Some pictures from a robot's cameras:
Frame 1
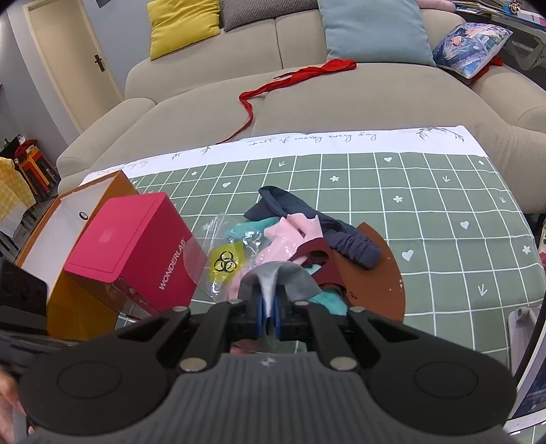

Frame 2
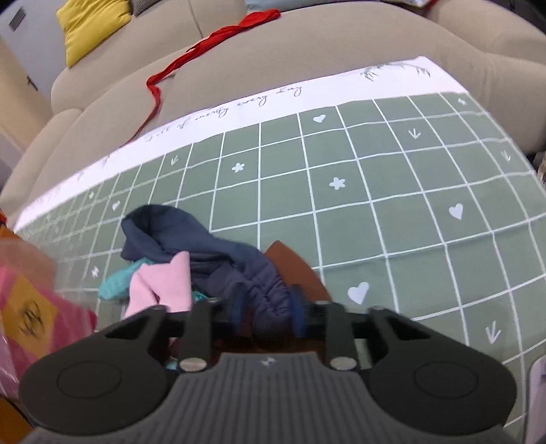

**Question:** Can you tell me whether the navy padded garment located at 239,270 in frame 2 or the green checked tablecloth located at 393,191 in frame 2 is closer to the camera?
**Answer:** The navy padded garment

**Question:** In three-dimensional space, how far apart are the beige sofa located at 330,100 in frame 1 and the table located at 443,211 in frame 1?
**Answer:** 44.5cm

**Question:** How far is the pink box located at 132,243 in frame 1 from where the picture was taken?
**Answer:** 22.2cm

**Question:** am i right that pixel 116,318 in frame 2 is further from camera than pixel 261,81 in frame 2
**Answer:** No

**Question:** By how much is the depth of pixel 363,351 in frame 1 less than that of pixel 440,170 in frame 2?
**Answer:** 11.7cm

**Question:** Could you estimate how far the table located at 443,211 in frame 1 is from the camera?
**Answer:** 29.5cm

